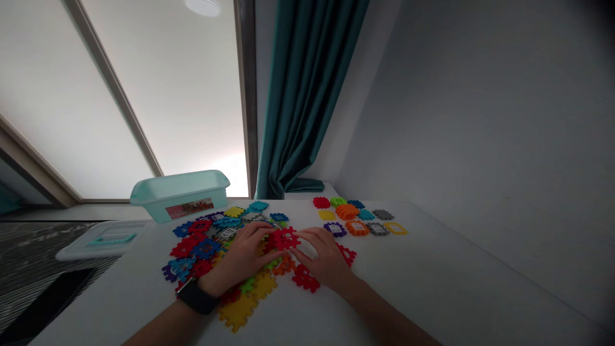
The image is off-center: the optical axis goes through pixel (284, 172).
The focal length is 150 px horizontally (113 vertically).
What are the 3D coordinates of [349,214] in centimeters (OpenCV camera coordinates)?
(20.6, 17.9, 47.7)

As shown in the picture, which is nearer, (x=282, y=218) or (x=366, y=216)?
(x=282, y=218)

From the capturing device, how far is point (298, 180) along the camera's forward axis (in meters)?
1.240

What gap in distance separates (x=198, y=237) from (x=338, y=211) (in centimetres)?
42.6

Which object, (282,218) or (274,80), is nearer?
(282,218)

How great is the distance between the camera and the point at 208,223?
426mm

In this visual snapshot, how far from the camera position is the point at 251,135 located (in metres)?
1.029

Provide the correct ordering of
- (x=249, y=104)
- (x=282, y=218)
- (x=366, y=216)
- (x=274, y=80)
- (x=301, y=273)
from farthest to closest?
(x=249, y=104) → (x=274, y=80) → (x=366, y=216) → (x=282, y=218) → (x=301, y=273)

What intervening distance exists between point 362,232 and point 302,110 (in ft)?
2.608

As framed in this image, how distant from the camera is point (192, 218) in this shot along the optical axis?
17.80 inches

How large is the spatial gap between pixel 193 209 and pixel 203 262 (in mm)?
203

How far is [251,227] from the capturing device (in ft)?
1.015

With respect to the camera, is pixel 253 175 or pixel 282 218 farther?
pixel 253 175

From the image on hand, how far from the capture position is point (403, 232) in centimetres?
45.3

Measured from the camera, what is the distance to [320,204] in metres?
0.549

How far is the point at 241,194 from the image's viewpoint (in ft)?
4.981

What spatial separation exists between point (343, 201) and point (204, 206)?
1.591ft

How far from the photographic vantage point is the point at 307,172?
121.0 centimetres

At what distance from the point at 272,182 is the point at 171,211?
0.762 m

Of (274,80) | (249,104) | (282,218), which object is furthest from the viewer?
(249,104)

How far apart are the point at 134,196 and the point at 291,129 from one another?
76.6cm

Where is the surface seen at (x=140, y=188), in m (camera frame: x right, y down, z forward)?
(-0.406, 0.061, 0.424)

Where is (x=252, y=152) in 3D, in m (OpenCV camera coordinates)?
(-0.230, -0.196, 1.095)
